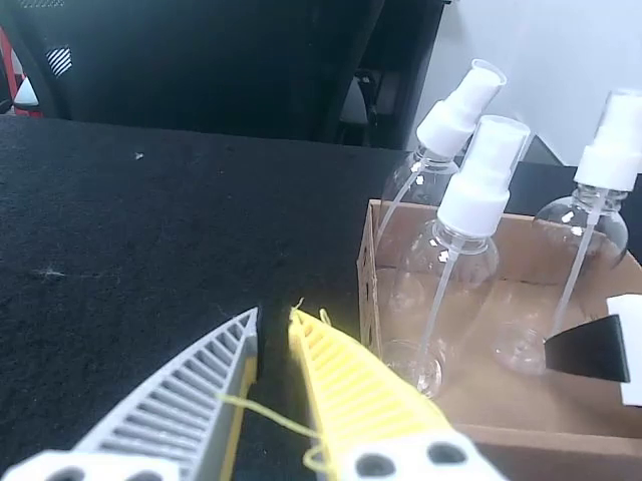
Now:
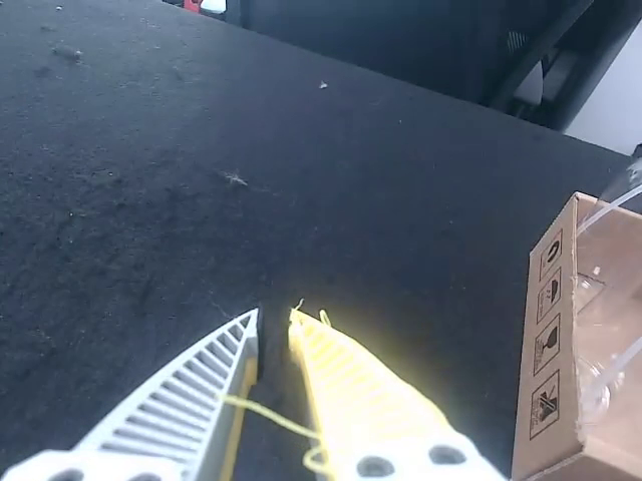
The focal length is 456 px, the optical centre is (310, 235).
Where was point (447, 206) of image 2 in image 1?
[276, 240]
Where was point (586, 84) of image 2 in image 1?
[413, 95]
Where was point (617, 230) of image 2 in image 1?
[408, 224]
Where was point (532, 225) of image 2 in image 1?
[355, 237]
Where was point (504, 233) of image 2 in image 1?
[331, 251]
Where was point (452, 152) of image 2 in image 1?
[274, 189]
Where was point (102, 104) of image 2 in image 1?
out of view
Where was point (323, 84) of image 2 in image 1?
[138, 155]
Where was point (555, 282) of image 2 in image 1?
[367, 284]
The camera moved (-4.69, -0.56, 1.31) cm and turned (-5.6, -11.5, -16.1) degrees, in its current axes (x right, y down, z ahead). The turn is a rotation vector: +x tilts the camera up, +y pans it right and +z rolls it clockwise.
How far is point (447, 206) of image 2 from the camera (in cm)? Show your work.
Same point in image 1: (276, 240)
Lens distortion: small
With the camera's turn undone = (276, 240) rotated by (5.6, 11.5, 16.1) degrees = (373, 199)
Parallax in x = 373 - 447 = -74 px
Pixels from centre = 373 - 310 = 63 px
Depth = (focal length × move right - pixels from centre × move ahead) / parallax = (456 × (-4.69) - 63 × 1.31) / (-74) = (-2138.64 - 82.53) / (-74) = -2221.17 / (-74) = 30.0 cm
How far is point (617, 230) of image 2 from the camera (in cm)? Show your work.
Same point in image 1: (408, 224)
Lens distortion: small
With the camera's turn undone = (408, 224) rotated by (5.6, 11.5, 16.1) degrees = (515, 221)
Parallax in x = 515 - 617 = -102 px
Pixels from centre = 515 - 310 = 205 px
Depth = (focal length × move right - pixels from centre × move ahead) / parallax = (456 × (-4.69) - 205 × 1.31) / (-102) = (-2138.64 - 268.55) / (-102) = -2407.19 / (-102) = 23.6 cm
